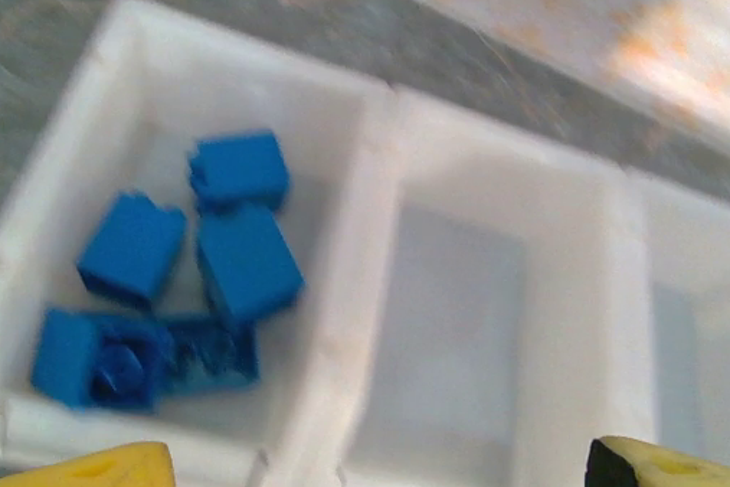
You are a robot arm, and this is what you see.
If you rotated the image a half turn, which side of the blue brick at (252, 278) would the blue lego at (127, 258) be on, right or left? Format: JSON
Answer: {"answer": "right"}
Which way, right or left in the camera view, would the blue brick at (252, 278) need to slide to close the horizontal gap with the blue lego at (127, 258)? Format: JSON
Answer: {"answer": "left"}
